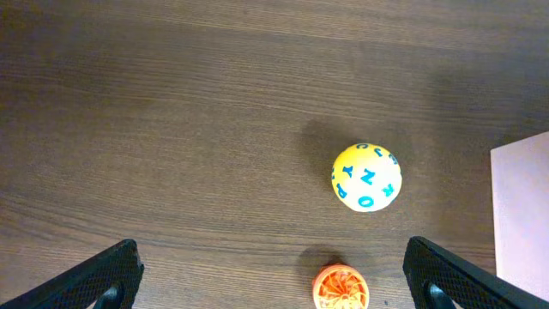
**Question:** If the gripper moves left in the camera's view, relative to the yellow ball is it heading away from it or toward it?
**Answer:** away from it

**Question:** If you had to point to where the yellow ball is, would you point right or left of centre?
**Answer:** right

